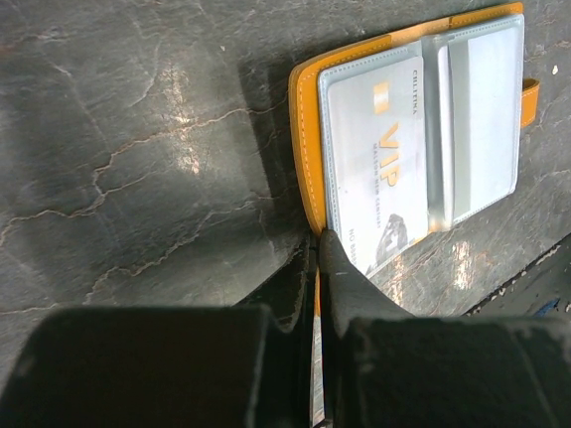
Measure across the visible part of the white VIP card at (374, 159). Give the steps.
Physical span: about 9.0 cm
Opposite edges: (371, 57), (378, 269)
Apparent span = sqrt((378 - 371)^2 + (269 - 57)^2) = 212 px
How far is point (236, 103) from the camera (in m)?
0.126
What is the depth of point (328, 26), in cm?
14.0
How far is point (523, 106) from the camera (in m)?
0.221
